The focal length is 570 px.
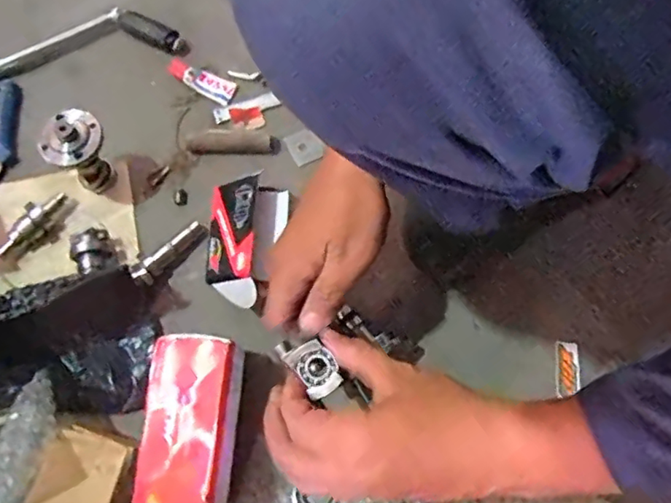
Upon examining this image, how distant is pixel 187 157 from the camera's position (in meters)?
0.573

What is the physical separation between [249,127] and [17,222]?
0.785 ft

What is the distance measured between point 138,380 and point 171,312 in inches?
2.57

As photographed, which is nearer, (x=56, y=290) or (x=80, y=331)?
(x=56, y=290)

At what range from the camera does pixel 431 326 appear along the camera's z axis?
536mm

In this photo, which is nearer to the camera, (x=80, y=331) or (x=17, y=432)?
(x=17, y=432)

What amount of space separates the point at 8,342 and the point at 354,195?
31.7cm

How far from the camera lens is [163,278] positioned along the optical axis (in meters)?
0.524

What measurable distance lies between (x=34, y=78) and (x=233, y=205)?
28.7 cm

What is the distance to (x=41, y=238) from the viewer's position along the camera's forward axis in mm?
528

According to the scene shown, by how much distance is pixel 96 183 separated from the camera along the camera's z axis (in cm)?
54.1

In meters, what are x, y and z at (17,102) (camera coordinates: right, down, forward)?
(-0.332, -0.156, 0.579)

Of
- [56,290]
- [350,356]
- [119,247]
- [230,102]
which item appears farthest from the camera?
[230,102]

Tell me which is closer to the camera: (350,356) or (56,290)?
(350,356)

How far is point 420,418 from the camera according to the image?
0.325 metres

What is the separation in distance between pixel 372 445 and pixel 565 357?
28.8cm

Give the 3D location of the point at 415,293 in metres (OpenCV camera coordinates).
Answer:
(0.073, 0.038, 0.529)

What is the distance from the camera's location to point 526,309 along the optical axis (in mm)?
541

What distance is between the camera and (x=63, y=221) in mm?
538

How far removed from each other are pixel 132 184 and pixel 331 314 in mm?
292

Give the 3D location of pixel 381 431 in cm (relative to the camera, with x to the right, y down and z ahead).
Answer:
(2.6, 10.1, 32.4)

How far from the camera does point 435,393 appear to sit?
33.7cm

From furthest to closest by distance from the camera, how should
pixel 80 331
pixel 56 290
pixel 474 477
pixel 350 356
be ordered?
1. pixel 80 331
2. pixel 56 290
3. pixel 350 356
4. pixel 474 477
